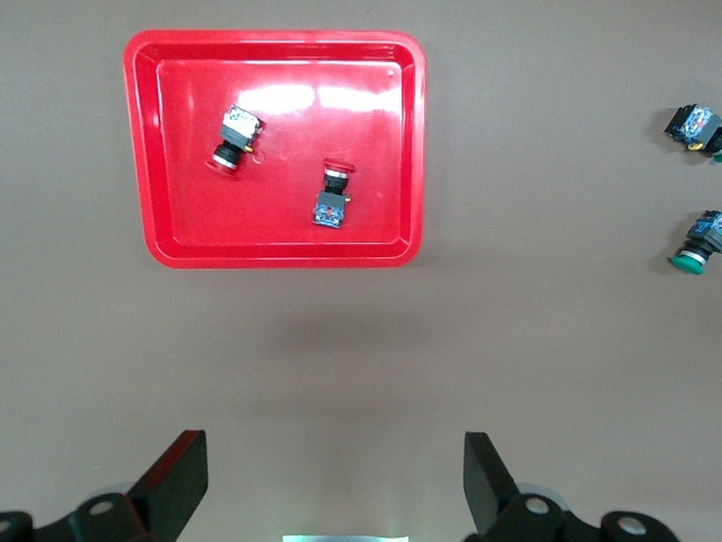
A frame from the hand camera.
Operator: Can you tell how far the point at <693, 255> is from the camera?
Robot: Somewhere near 21.4 inches.
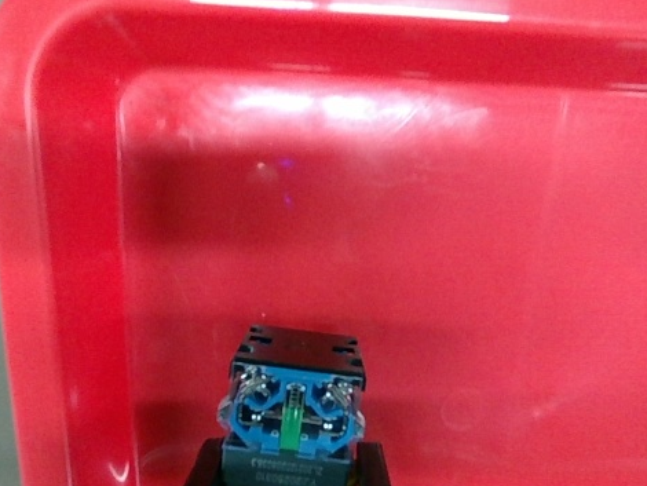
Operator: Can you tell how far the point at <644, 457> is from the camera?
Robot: Somewhere near 7.5 inches.
